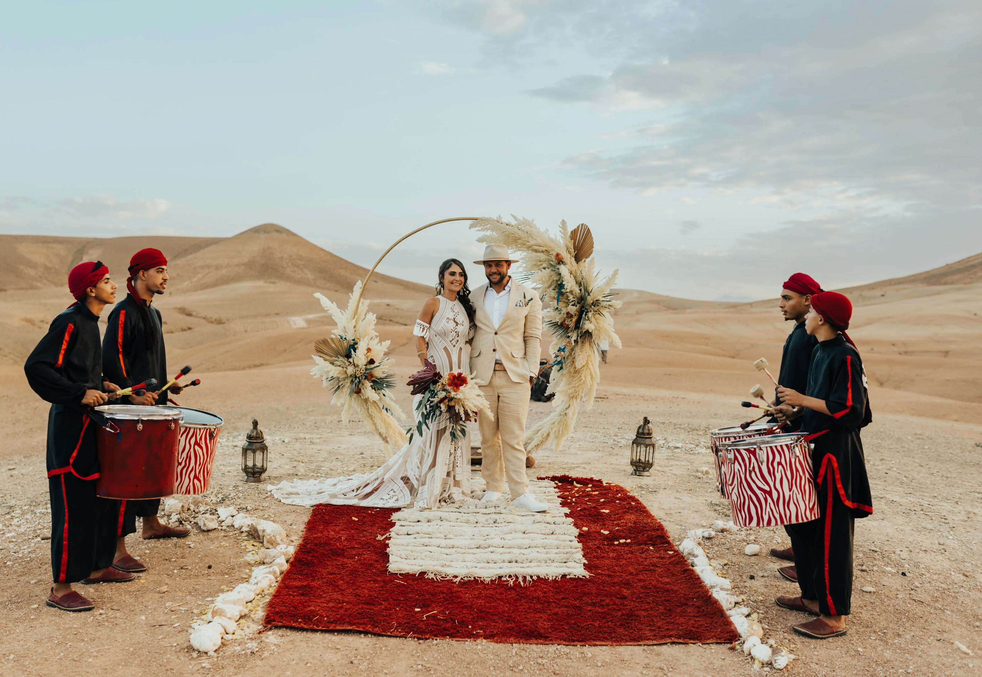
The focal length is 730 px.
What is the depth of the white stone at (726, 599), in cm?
457.4
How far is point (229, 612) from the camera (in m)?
4.164
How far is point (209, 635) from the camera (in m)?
3.896
